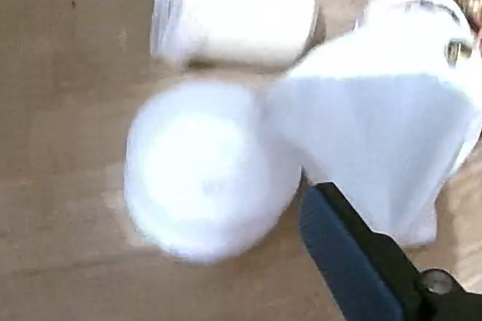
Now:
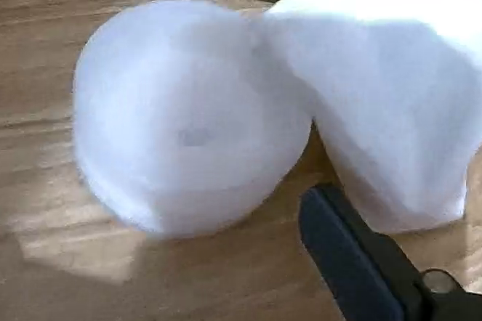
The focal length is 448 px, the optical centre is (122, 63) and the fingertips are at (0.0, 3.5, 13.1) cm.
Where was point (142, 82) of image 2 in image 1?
[174, 148]
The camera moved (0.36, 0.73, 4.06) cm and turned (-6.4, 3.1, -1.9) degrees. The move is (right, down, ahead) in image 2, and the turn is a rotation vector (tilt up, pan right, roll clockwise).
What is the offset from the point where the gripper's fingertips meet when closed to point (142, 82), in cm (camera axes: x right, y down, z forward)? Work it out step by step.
In image 1: (174, 148)
Lens distortion: small
With the camera's turn undone = (174, 148) rotated by (6.4, -3.1, 1.9) degrees = (147, 98)
Disparity in y = 98 − 82 = 16 px
Pixels from centre = 98 − 63 = 35 px
Depth = (focal length × move down − pixels from centre × move ahead) / disparity = (448 × 0.73 − 35 × 4.06) / 16 = (327.04 − 142.1) / 16 = 184.94 / 16 = 11.6 cm
Right of the camera = (x − centre x) × depth / focal length = (142 − 122) × 11.6 / 448 = 0.5 cm
Down from the camera = (y − centre y) × depth / focal length = (82 − 63) × 11.6 / 448 = 0.5 cm
Offset = (right, down, depth) − fingertips = (0.5, 0.5, 11.6) − (0.0, 3.5, 13.1) = (0.5, -3.0, -1.5) cm
Between the fingers? no
